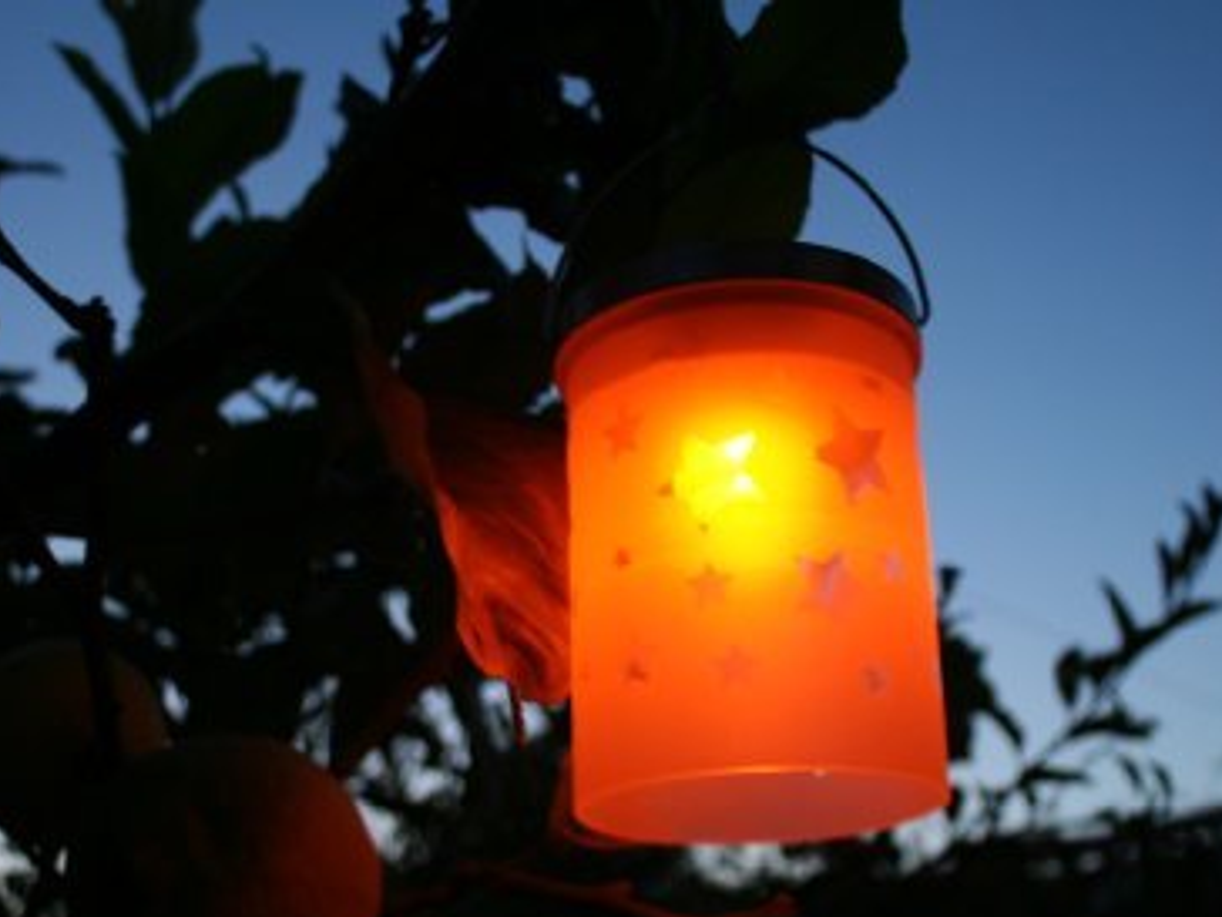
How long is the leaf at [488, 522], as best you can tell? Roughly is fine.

4 in

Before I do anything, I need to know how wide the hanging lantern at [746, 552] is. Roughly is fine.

3 in

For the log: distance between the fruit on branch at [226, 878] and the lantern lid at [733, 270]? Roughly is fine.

7 in

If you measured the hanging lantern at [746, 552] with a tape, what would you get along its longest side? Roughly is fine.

5 in

